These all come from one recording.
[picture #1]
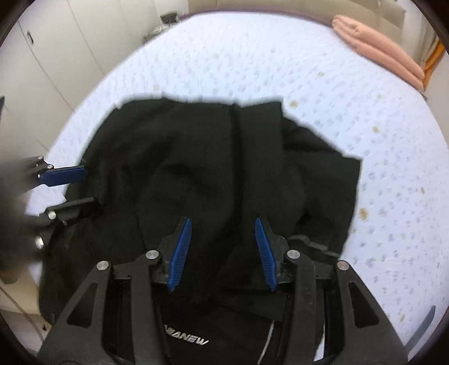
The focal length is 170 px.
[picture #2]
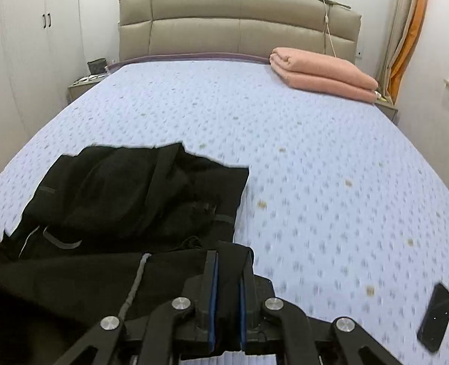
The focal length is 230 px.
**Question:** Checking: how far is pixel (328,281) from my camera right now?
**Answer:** 380 mm

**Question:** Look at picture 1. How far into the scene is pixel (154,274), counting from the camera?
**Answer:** 69 mm

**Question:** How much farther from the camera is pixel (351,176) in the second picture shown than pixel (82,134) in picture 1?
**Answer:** 221 mm

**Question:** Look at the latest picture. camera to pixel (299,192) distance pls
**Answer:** 579 mm

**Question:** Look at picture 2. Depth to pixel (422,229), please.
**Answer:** 488 mm

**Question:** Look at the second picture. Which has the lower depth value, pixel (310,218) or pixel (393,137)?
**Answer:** pixel (310,218)

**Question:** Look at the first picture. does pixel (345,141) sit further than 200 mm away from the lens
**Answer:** yep

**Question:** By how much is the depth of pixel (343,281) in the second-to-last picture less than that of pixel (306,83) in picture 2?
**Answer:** 1225 mm

